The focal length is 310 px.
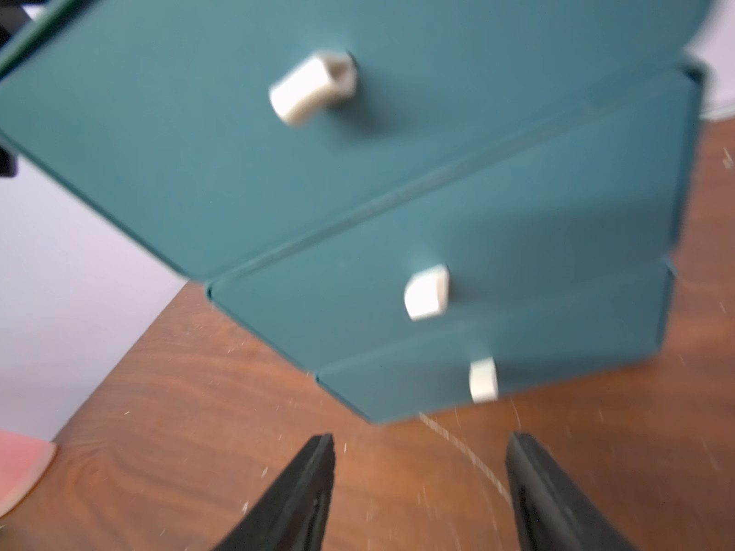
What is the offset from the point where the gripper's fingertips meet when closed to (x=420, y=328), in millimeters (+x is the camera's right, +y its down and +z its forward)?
(15, -26, 58)

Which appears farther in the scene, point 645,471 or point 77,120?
point 645,471

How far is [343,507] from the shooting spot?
0.676ft

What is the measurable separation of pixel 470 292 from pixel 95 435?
56.3 centimetres

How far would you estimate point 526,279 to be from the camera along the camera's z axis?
12.7cm

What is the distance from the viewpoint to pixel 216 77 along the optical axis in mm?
93

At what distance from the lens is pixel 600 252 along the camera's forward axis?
0.114 meters

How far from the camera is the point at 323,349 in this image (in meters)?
0.168

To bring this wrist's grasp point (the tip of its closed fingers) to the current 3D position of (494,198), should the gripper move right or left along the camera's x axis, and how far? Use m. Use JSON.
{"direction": "right", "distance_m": 0.033}

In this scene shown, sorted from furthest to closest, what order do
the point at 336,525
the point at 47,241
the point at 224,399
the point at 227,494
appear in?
the point at 47,241 → the point at 224,399 → the point at 227,494 → the point at 336,525

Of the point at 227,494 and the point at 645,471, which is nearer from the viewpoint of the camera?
the point at 645,471

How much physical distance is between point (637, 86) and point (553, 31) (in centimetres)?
2.9

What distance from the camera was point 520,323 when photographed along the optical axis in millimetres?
144

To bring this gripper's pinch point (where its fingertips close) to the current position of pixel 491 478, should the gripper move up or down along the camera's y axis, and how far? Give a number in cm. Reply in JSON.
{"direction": "down", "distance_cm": 5.6}

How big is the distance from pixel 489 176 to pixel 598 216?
45 millimetres

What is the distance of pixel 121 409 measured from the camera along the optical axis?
1.551 ft

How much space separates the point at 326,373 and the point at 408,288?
0.274 ft

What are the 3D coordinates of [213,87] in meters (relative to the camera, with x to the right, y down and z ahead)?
(-0.043, -0.050, 0.094)

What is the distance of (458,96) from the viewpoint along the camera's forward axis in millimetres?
88

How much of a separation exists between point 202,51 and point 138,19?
0.048ft

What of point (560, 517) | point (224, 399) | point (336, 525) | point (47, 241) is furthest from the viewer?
point (47, 241)

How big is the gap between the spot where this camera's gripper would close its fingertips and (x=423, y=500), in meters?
0.116

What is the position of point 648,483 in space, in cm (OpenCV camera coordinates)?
(13.1, 9.1, 12.9)

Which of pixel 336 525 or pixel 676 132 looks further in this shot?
pixel 336 525

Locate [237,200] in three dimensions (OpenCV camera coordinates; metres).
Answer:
(-0.045, -0.025, 0.116)

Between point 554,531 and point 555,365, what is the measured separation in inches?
5.04

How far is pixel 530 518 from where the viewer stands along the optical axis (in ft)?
0.244
